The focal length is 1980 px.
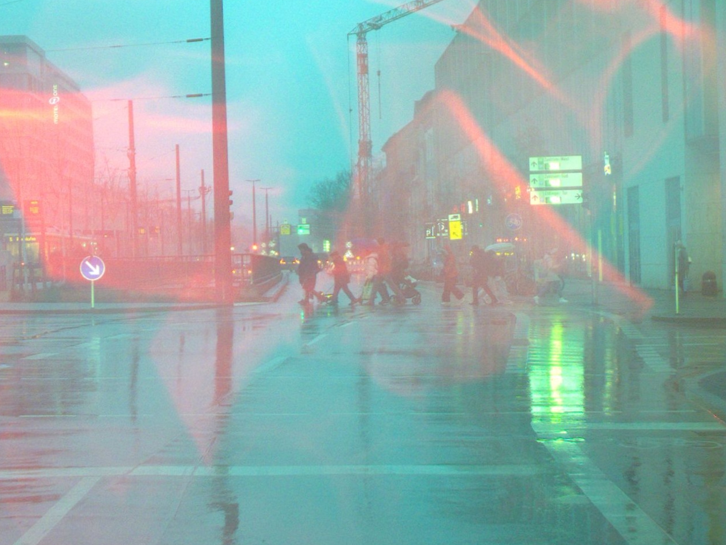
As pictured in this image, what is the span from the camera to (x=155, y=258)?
49.5 metres

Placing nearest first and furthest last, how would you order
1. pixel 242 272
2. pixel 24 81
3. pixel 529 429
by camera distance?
pixel 24 81, pixel 242 272, pixel 529 429

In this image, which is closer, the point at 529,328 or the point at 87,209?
the point at 87,209

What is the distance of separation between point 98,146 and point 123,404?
21.0 feet

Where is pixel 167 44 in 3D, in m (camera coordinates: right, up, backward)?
(-4.86, 5.63, -49.36)

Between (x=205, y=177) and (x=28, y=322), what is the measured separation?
5660 millimetres

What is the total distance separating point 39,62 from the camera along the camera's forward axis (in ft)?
161

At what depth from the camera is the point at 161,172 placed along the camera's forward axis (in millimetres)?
49543

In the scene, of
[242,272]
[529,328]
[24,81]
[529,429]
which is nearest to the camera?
[24,81]

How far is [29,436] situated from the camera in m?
49.0

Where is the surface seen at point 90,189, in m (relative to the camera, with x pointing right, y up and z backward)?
(-6.76, 2.05, -49.29)

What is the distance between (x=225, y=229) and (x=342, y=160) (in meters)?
17.4

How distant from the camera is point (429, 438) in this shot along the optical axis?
66695 mm

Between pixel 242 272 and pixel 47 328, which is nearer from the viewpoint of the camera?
pixel 47 328

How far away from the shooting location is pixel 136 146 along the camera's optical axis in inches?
1946

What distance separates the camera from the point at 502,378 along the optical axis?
66.7 m

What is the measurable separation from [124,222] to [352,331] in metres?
8.22

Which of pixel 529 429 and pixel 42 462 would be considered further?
pixel 529 429

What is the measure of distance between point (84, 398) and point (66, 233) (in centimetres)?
408

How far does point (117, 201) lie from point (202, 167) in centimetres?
228

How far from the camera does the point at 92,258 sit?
49358mm

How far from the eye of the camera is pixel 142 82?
49.3 metres

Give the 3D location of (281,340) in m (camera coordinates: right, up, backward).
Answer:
(-2.05, -1.68, -49.62)
